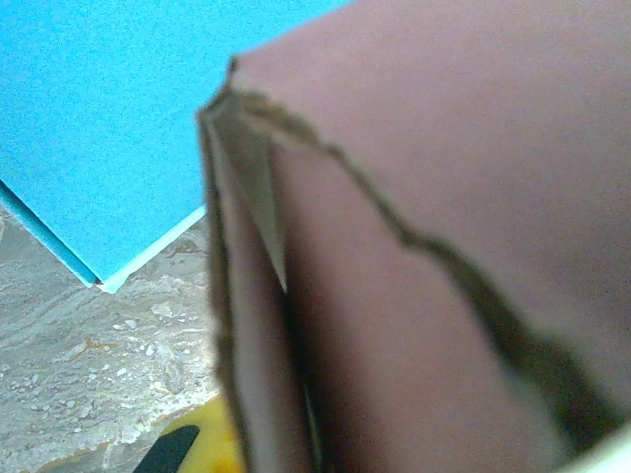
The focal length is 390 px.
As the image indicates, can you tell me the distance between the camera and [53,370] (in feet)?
0.591

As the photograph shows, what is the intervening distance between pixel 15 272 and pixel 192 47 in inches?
4.96

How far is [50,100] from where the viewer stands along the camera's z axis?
0.488ft

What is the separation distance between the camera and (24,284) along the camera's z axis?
0.174 metres

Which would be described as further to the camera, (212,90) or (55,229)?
(212,90)

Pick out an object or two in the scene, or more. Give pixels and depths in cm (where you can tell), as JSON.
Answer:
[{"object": "blue flat sheet", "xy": [94, 126], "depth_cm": 15.6}, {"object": "box wall", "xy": [414, 296]}]

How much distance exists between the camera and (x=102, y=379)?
18.9 cm

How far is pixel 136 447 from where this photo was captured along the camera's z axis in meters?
0.197

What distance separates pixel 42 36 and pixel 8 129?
3.7 cm

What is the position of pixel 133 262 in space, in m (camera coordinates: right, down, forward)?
(-0.077, 0.011, 0.166)

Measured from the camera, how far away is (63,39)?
0.491ft

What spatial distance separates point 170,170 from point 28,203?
0.053 meters

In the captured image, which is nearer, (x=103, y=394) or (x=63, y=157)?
(x=63, y=157)

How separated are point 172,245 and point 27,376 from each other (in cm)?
8.5

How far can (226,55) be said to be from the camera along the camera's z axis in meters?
0.179

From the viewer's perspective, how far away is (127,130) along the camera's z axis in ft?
0.529

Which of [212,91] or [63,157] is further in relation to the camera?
[212,91]

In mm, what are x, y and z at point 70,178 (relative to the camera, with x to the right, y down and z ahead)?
(-96, -23, 153)
